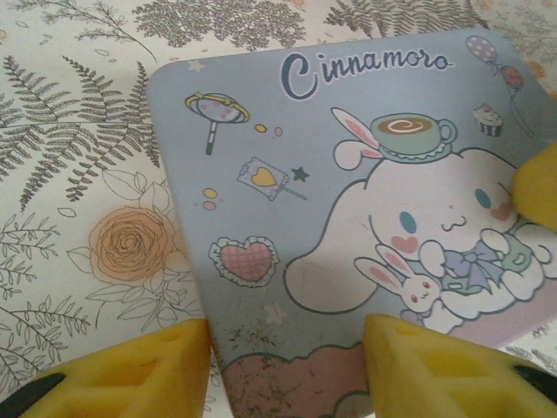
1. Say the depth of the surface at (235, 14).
24.9 centimetres.
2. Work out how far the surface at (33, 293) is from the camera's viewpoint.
15.2 centimetres.
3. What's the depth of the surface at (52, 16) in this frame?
21.8 centimetres.
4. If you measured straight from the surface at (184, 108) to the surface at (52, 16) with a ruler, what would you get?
17.9 centimetres.
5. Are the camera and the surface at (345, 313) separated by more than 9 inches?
No.
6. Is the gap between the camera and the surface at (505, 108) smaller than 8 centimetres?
No.
